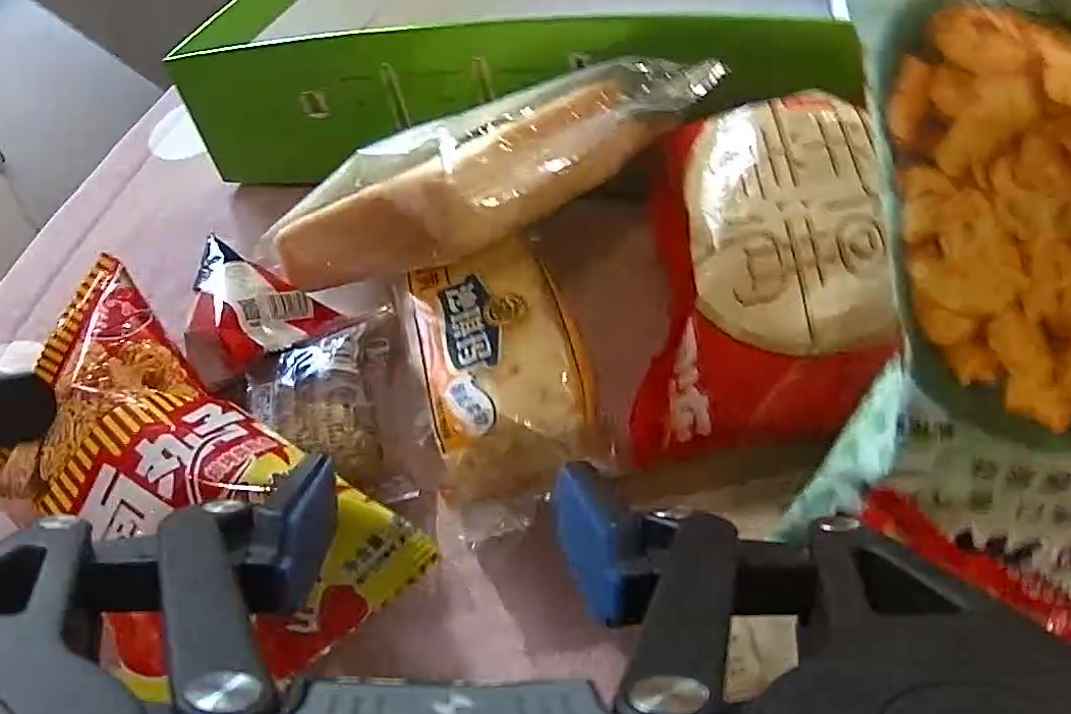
Prompt: What width must the gripper clear to close on the bread at (509, 174)?
Response: Probably around 2.5 cm.

Prompt: Okay, the green box at (430, 4) versus the bread at (509, 174): which one's closer to the camera?
Response: The bread is closer.

